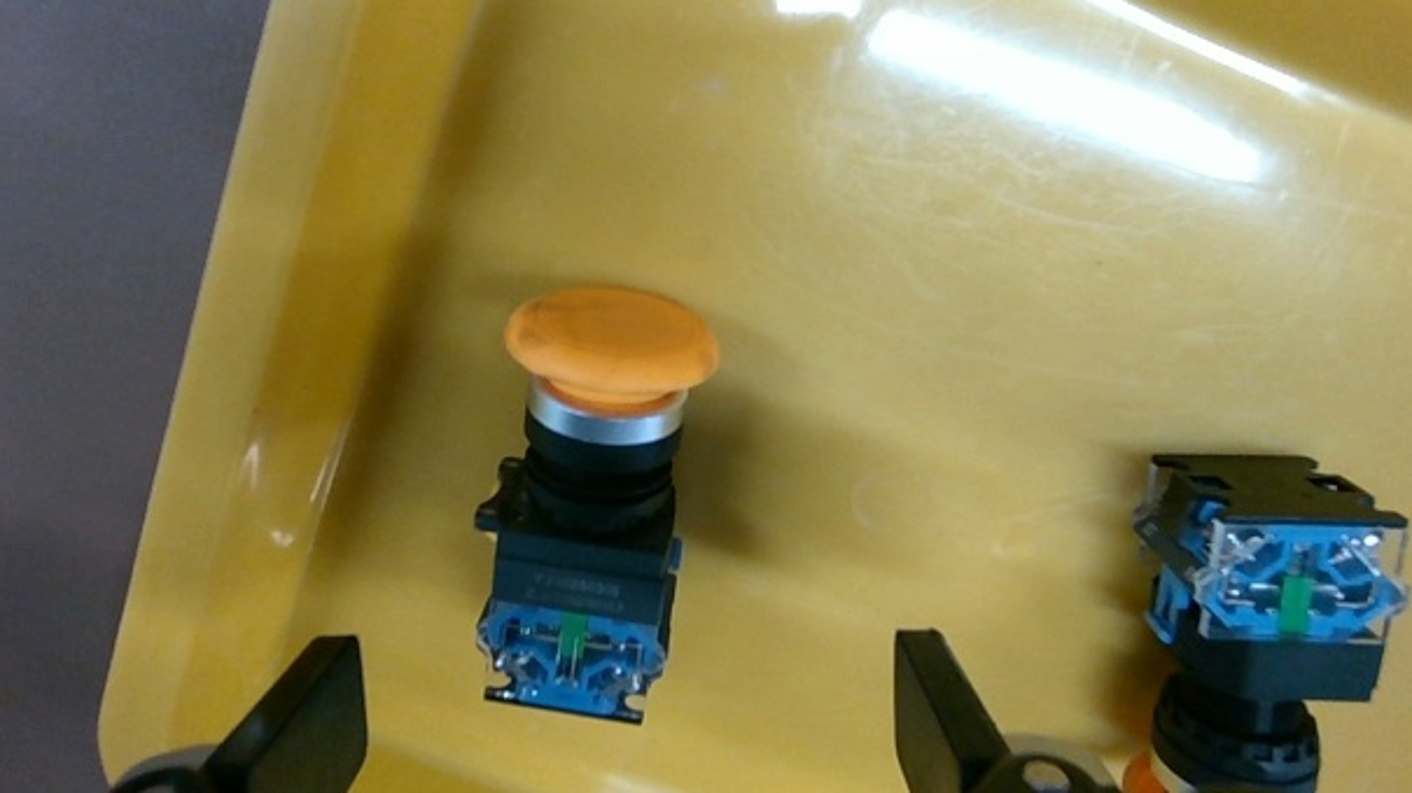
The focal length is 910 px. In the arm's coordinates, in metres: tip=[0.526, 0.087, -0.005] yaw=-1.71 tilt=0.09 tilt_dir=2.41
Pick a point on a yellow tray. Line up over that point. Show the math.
Yellow tray: pixel (997, 82)
Spot straight below the gripper: (633, 629)
Gap right in the image ~ 0.070 m
Gap up in the image ~ 0.101 m
Image right, in the arm's axes = (cos(yaw), sin(yaw)) = (cos(-1.71), sin(-1.71)) = (-0.139, -0.990)
Image up, in the arm's axes = (-sin(yaw), cos(yaw)) = (0.990, -0.139)
Move = gap right * image right + gap up * image up = 0.070 * (-0.139, -0.990) + 0.101 * (0.990, -0.139) = (0.090, -0.083) m
Target = tip + move = (0.526, 0.087) + (0.090, -0.083) = (0.616, 0.004) m
Distance to move = sqrt(0.090**2 + (-0.083)**2) = 0.122 m
Lined up before moving (within 0.02 m)? 0.122 >= 0.02, so no
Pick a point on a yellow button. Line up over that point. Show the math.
Yellow button: pixel (614, 351)
Spot straight below the gripper: (633, 629)
Gap right in the image ~ -0.002 m
Gap up in the image ~ 0.054 m
Image right, in the arm's axes = (cos(yaw), sin(yaw)) = (cos(-1.71), sin(-1.71)) = (-0.139, -0.990)
Image up, in the arm's axes = (-sin(yaw), cos(yaw)) = (0.990, -0.139)
Move = gap right * image right + gap up * image up = -0.002 * (-0.139, -0.990) + 0.054 * (0.990, -0.139) = (0.054, -0.006) m
Target = tip + move = (0.526, 0.087) + (0.054, -0.006) = (0.580, 0.081) m
Distance to move = sqrt(0.054**2 + (-0.006)**2) = 0.054 m
Lined up before moving (within 0.02 m)? 0.054 >= 0.02, so no
